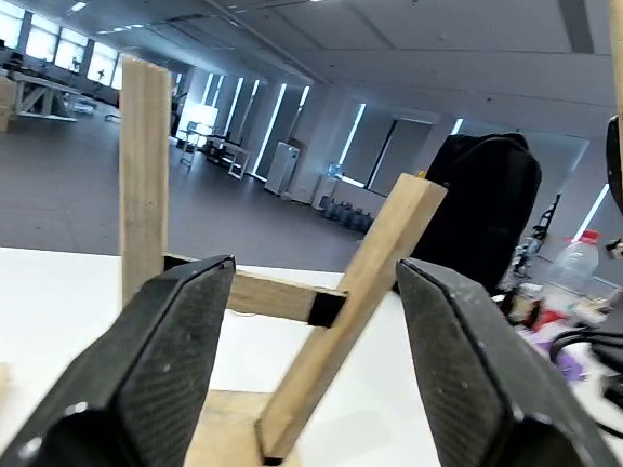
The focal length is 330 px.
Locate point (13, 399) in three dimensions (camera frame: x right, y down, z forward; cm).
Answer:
(-20.7, 11.6, 22.6)

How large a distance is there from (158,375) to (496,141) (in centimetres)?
80.4

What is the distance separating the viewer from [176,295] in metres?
0.07

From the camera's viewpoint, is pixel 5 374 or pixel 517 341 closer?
pixel 517 341

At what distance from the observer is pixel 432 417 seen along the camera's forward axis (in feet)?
0.23

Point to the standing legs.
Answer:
(345, 319)

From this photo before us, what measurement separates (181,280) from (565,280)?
900 millimetres

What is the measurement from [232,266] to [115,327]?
0.04 meters

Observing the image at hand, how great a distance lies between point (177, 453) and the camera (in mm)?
69

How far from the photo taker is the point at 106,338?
0.06m

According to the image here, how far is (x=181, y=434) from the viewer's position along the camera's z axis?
70mm

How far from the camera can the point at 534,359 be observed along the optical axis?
0.06 meters

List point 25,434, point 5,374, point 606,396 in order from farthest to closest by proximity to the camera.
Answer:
1. point 606,396
2. point 5,374
3. point 25,434

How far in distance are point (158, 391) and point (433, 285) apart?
0.06 m

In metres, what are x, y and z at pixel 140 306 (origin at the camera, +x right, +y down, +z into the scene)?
(-0.034, 0.015, 0.066)

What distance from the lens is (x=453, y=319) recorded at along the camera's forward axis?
0.202 feet

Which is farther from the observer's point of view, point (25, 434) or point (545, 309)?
point (545, 309)

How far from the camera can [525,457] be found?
0.172 ft
